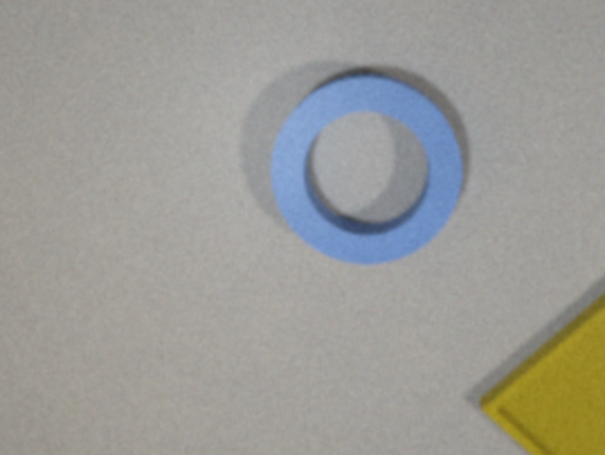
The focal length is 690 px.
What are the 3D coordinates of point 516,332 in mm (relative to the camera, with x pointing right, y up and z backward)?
(147, -72, -459)

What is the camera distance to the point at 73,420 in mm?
515

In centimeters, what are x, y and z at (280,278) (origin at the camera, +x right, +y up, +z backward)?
(-1.4, -3.4, -46.5)

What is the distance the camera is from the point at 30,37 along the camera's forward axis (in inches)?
17.09

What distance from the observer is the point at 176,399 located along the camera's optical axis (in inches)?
19.76

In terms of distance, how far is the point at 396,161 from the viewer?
432 millimetres

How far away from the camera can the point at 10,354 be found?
0.503 meters

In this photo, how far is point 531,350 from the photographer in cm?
46.2

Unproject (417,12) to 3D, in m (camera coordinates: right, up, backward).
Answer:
(0.068, 0.126, -0.404)

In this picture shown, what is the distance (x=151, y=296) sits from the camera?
47.9cm

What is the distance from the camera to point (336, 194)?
1.454ft

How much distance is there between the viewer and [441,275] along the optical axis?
1.484 feet
